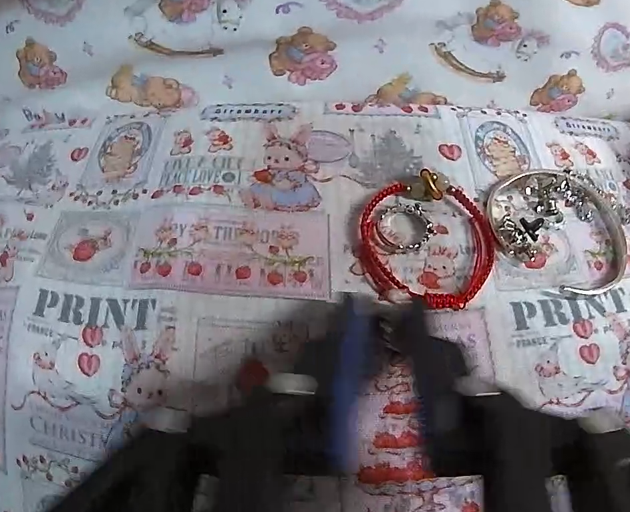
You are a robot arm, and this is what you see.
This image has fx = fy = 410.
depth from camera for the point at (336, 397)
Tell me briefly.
8.1 cm or so.
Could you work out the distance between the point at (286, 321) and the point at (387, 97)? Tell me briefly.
11.3 cm
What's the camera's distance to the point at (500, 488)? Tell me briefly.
5.1 cm.
